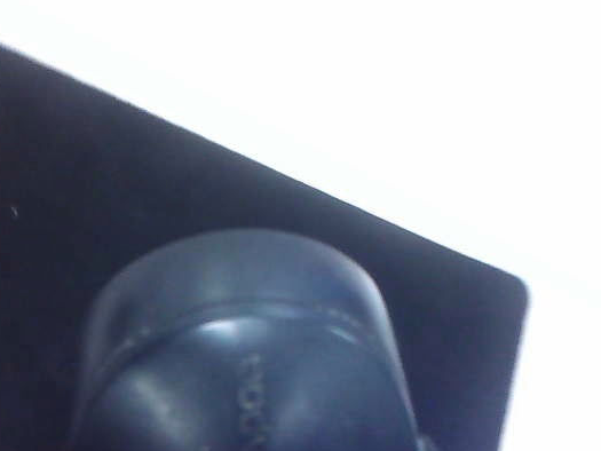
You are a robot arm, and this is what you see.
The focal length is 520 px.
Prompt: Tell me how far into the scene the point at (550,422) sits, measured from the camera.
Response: 180 mm

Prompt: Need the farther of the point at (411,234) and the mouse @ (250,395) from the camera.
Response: The point at (411,234)

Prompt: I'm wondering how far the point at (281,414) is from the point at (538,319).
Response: 146 mm

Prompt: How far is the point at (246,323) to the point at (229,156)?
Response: 107 mm

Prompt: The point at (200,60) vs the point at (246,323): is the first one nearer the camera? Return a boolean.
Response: False

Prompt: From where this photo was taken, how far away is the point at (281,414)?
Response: 75 mm

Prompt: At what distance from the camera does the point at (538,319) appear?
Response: 189 mm

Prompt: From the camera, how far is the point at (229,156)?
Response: 174 mm

